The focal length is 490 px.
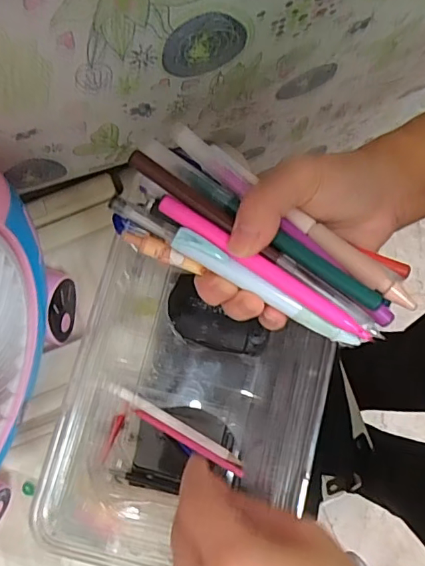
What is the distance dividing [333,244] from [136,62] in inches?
5.25

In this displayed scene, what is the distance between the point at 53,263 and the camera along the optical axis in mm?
399

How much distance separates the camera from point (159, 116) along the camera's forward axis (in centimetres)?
30.4

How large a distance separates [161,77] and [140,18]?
39 millimetres

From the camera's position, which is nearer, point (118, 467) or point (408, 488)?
point (118, 467)

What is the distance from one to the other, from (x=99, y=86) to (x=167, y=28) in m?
0.05

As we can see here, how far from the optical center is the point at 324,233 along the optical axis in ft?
0.82

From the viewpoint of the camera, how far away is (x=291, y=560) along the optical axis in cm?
19.7

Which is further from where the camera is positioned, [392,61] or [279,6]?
[392,61]

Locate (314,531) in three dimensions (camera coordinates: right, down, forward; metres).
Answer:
(0.044, 0.108, 0.217)

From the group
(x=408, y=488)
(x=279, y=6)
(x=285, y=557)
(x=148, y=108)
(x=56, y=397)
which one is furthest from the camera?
(x=408, y=488)

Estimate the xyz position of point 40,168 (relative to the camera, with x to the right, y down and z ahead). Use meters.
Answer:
(-0.118, -0.078, 0.332)

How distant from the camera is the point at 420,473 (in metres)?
0.67

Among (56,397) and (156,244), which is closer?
(156,244)

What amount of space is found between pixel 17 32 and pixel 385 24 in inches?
8.39

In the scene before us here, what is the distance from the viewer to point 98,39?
225 mm

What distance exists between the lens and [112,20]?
8.64 inches

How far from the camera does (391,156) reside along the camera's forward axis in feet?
0.88

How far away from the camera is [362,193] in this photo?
255 mm

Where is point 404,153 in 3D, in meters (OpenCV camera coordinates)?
(0.101, -0.069, 0.269)

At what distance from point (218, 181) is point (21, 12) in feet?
0.38

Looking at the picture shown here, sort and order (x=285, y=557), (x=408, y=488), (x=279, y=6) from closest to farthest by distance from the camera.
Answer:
(x=285, y=557), (x=279, y=6), (x=408, y=488)

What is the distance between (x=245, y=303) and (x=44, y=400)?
224 millimetres
